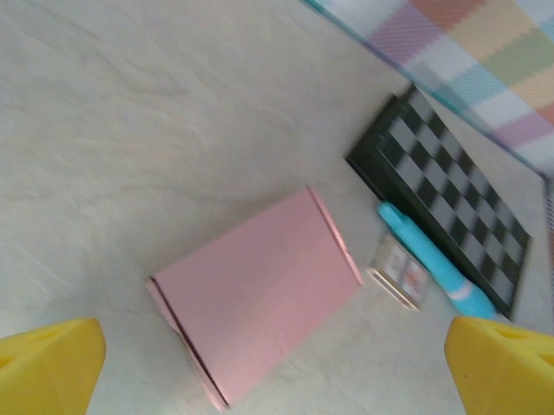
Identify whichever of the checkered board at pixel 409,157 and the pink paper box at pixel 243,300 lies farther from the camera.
Looking at the checkered board at pixel 409,157 and the pink paper box at pixel 243,300, the one further back is the checkered board.
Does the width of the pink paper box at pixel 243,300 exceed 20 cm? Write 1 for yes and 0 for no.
0
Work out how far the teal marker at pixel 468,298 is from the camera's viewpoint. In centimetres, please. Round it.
Measured from the camera, the teal marker at pixel 468,298 is 48 cm away.
